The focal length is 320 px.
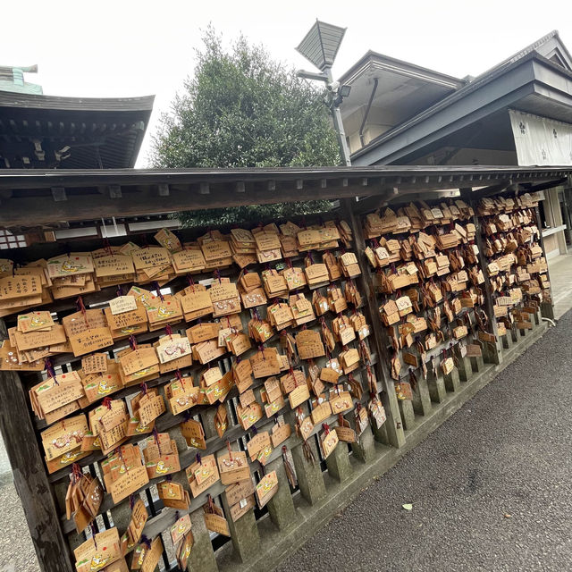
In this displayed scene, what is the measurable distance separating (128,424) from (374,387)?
2289mm

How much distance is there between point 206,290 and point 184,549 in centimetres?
176

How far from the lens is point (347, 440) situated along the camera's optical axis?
2.97 meters

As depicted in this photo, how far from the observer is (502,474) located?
296cm

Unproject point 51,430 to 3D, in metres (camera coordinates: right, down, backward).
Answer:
(-1.33, 0.82, -1.80)

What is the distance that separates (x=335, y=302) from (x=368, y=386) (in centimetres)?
99

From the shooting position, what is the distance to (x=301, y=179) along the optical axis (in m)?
2.32

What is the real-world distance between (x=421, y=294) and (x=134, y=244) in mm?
3124

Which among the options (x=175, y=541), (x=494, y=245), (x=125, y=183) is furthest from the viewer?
(x=494, y=245)

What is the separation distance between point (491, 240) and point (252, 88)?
8908mm

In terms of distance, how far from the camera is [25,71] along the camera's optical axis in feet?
27.5

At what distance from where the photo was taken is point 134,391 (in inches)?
82.8

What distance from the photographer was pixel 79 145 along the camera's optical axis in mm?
5910

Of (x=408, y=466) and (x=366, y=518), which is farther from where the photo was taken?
(x=408, y=466)

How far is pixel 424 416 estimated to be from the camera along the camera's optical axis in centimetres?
379

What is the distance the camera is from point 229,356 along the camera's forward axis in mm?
2486

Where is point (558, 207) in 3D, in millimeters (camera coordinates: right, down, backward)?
(10749, -3089, -12516)

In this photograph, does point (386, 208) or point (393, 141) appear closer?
point (386, 208)

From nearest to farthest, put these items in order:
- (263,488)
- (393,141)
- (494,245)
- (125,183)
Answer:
(125,183)
(263,488)
(494,245)
(393,141)

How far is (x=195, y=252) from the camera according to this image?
7.61ft

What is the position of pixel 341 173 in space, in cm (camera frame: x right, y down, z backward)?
(44, -88, -250)

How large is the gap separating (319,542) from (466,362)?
3.05 m
